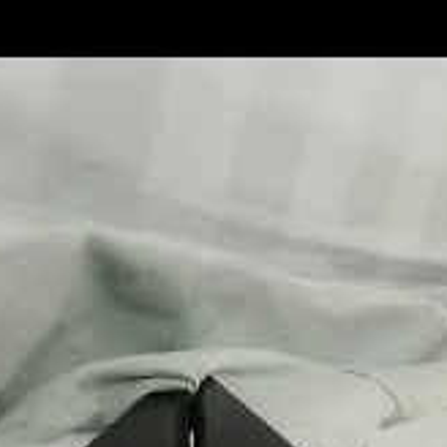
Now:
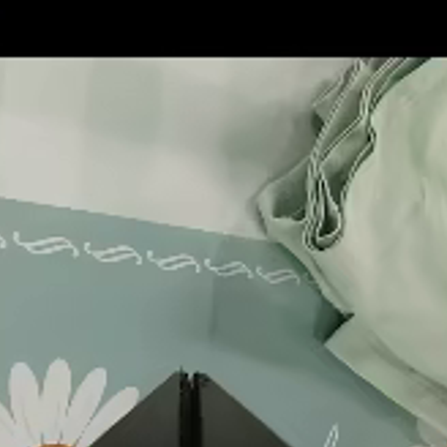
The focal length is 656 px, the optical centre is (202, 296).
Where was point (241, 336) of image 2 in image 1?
out of view
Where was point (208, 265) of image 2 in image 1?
out of view
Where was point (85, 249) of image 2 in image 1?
out of view
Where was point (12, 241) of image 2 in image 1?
out of view
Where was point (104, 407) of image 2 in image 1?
out of view
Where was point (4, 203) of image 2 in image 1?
out of view
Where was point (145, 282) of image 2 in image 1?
out of view
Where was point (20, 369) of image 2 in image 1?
out of view
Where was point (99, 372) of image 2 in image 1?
out of view
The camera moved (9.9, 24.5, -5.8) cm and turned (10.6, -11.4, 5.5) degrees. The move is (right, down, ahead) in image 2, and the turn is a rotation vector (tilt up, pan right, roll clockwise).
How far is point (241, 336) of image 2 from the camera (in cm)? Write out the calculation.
In image 1: out of view, so can't triangulate
Estimated depth: about 36.8 cm
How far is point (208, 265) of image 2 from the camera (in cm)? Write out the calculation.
In image 1: out of view, so can't triangulate
Estimated depth: about 35.4 cm
